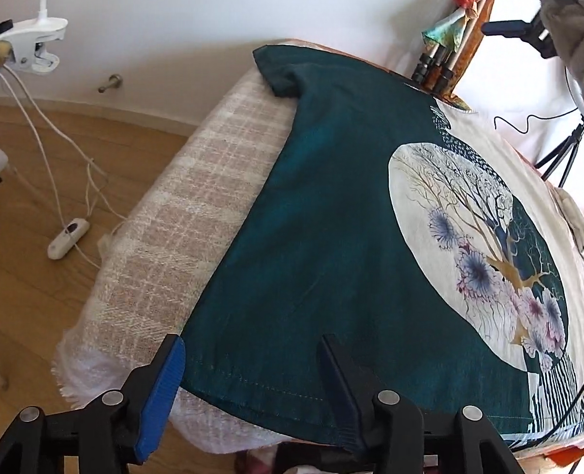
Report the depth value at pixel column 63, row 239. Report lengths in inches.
Maybe 17.6 inches.
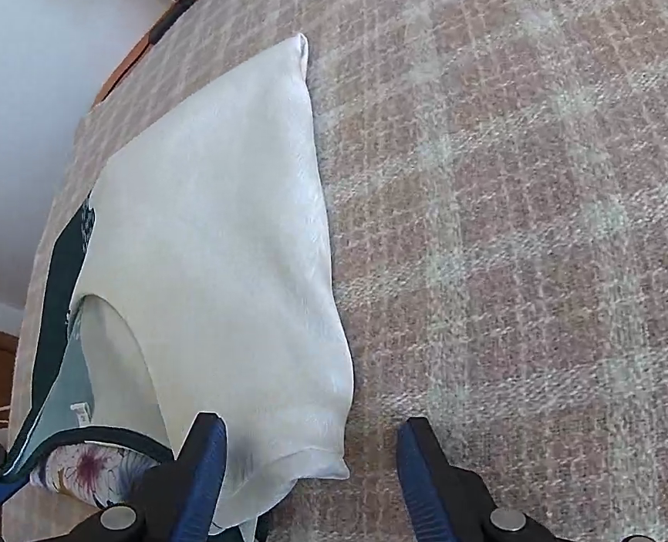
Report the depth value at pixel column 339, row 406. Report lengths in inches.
Maybe 5.0 inches.
